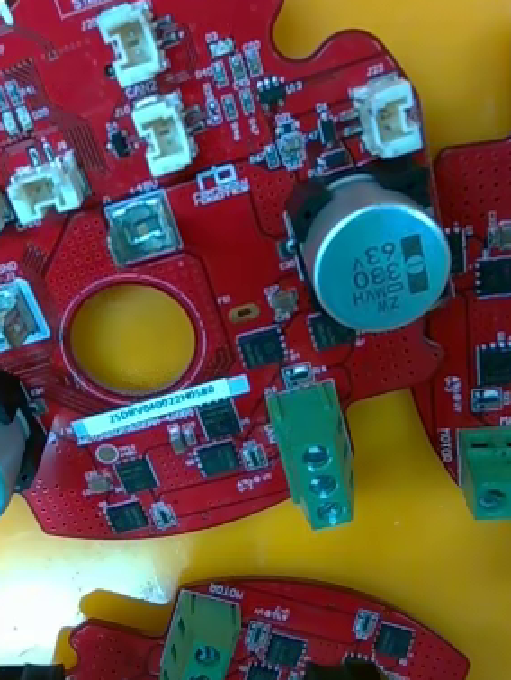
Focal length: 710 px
How far is the spot at (443, 339) from where the picture was taken, in centimetres?
approximately 11.0 centimeters
How far is the spot at (137, 135) from where the picture was taken, in centimetres?
approximately 9.0 centimeters
How far is the spot at (117, 400) from where the picture was taken, in centimetres?
approximately 10.7 centimeters
How far is the spot at (128, 529) from where the picture was taken, in centimetres?
approximately 11.7 centimeters
How far is the spot at (8, 254) from where the picture was taken, in centimetres?
approximately 9.5 centimeters
How far is the spot at (317, 94) from where the picture was taken, in centimetres?
approximately 9.0 centimeters
How far from the spot at (137, 135) is the spot at (117, 400), in centimetres?
approximately 4.0 centimeters
How far back from the lens is the spot at (484, 117), in centimetres?
approximately 10.2 centimeters
